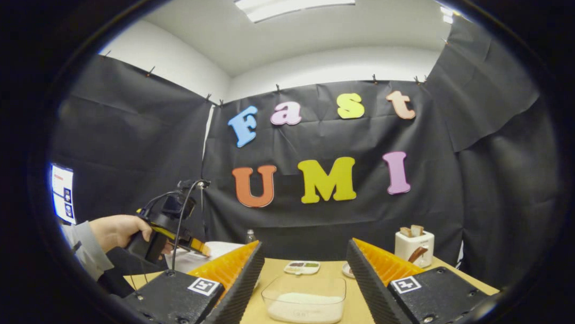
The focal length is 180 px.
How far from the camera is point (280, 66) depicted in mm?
2003

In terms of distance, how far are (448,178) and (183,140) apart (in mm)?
1939

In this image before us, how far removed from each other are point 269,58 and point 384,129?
6.663 feet

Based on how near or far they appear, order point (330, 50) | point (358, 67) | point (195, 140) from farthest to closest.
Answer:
point (330, 50) → point (358, 67) → point (195, 140)

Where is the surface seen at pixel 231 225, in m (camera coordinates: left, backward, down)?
(0.405, -1.089, 0.492)

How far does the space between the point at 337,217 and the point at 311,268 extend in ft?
1.421

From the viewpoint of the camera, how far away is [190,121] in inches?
47.68

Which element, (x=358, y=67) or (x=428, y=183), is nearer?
(x=428, y=183)

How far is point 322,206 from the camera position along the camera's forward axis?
1.030m

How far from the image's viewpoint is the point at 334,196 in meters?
1.026

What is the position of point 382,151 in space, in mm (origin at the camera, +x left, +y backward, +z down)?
(-618, -1009, -89)

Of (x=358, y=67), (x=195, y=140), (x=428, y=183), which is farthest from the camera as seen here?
(x=358, y=67)

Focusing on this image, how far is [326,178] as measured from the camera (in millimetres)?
1059

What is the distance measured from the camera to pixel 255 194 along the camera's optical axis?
113.2 centimetres

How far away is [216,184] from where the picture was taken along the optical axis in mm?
1192

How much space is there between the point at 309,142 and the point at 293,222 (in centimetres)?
60.6

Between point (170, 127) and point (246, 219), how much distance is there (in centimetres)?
96.3

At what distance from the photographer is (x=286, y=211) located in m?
1.065

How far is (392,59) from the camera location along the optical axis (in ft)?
4.558

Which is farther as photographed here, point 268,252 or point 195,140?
point 195,140

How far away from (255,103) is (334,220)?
1.182 m

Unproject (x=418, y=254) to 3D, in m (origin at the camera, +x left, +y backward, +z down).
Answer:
(-0.476, -0.398, 0.375)

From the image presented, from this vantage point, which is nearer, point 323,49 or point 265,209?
point 265,209
